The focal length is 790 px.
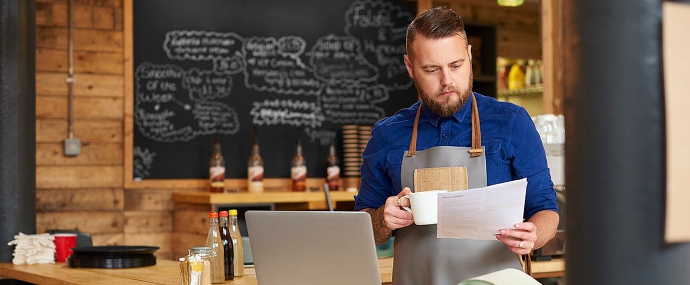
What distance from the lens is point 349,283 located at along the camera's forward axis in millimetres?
1618

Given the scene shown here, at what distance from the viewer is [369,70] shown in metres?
5.60

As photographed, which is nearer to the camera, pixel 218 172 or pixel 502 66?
pixel 218 172

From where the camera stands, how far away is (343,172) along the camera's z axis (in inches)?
213

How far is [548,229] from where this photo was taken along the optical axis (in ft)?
6.16

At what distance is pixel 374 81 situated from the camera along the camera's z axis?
5.61m

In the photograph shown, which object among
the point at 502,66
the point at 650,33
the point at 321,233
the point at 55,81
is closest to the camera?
the point at 650,33

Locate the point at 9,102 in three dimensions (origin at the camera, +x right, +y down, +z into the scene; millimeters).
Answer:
(-1435, -170, 3393)

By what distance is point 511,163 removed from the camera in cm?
204

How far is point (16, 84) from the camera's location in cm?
341

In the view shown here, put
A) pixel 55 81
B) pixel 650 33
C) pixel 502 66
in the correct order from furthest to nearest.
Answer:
pixel 502 66, pixel 55 81, pixel 650 33

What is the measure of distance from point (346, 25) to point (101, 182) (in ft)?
6.46

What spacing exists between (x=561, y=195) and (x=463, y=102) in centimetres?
132

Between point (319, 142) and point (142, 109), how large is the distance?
1200 millimetres

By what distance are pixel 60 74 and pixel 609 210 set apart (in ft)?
14.3

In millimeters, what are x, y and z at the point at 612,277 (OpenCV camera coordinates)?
(298, 151, 881)

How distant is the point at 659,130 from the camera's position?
85 centimetres

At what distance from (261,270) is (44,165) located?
10.8 feet

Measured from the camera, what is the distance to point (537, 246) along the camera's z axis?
1825mm

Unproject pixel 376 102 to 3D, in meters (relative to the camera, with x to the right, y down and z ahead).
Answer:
(0.22, -0.28, 5.60)

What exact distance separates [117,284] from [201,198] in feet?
7.00

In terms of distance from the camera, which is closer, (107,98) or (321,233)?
(321,233)

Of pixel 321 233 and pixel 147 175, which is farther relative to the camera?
pixel 147 175
